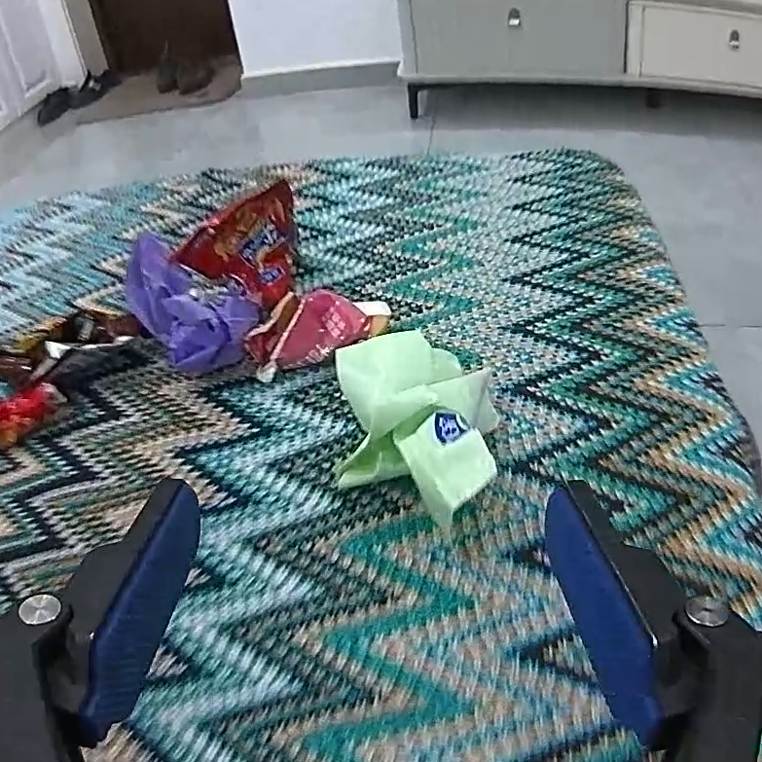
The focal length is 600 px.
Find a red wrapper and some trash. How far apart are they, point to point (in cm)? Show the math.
Red wrapper: pixel (249, 242), depth ≈ 33.4 cm
Trash: pixel (303, 330), depth ≈ 29.9 cm
Offset across the image ≈ 6.1 cm
Depth offset = 33.4 − 29.9 = 3.5 cm
Straight-line distance = √(offset across the image² + depth offset²) = √(6.1² + 3.5²) = 7.0 cm
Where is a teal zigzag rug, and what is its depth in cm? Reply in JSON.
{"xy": [373, 730], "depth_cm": 17.3}
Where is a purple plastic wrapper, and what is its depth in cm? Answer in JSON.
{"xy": [200, 321], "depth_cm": 29.7}
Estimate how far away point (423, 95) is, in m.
1.772
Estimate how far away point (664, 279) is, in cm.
32.3
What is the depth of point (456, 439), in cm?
21.2
